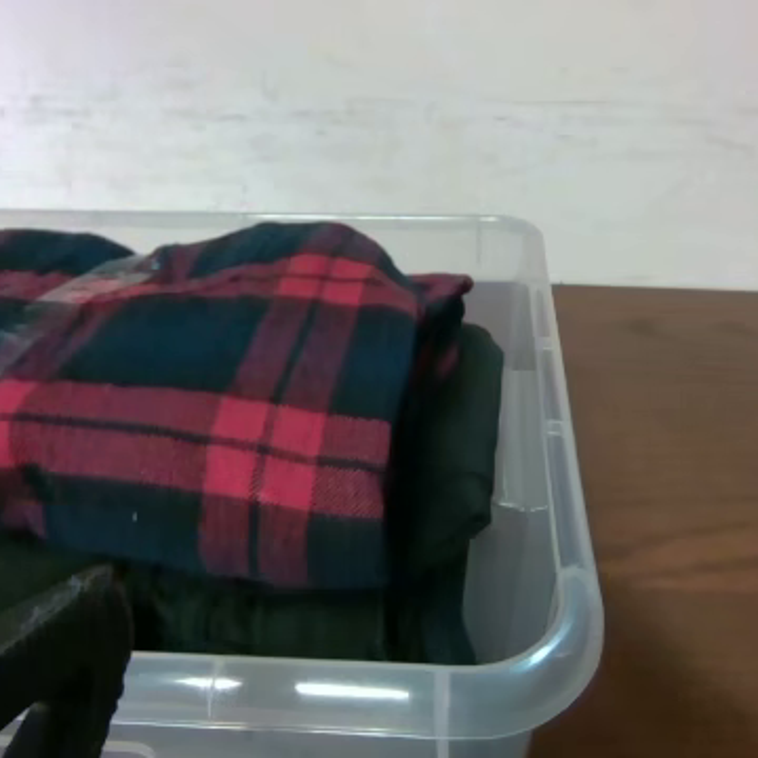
(1) Find the depth of the plaid shirt near (104, 399). Report lengths in inches.
Solution: It's roughly 7.3 in from the lens.
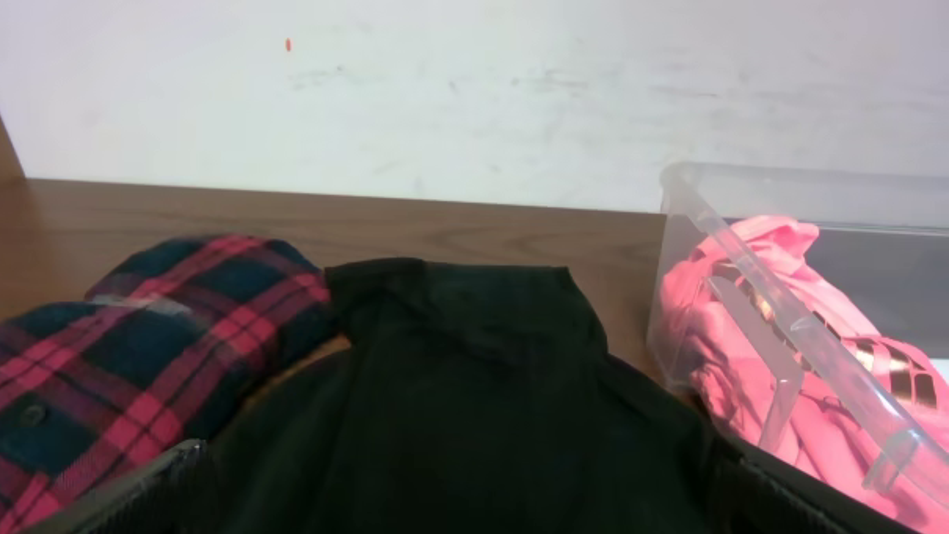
(2) Find the depth of the dark cloth near (466, 445). Report lengths in inches.
Solution: It's roughly 10.1 in from the lens.
